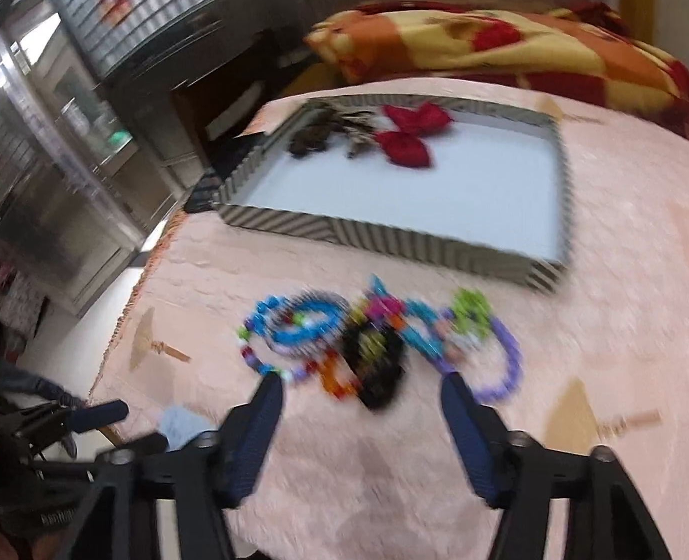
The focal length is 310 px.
Which sits in front relative to the camera, point (94, 315) or the black scrunchie seen at (379, 379)?
Answer: the black scrunchie seen at (379, 379)
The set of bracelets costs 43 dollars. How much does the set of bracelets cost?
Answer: 43 dollars
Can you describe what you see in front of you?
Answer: A table with a pale pink cloth holds a shallow white box with striped sides, with red and brownish items in its far left corner. In front of the box is a pile of colourful beaded bracelets and hair ties, including blue, purple, orange and black ones. Dark gripper fingers show at the bottom, and a yellow, orange and red patterned fabric lies behind the table.
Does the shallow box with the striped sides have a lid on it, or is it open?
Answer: Open at the top
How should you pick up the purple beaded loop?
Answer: Pinch its free edge gently and lift slowly
Answer this for the image: point (280, 198) closer to the camera than point (574, 428)? True or false?
Answer: false
Distance from camera to point (276, 271): does it exceed 540 mm? True or false?
Answer: false
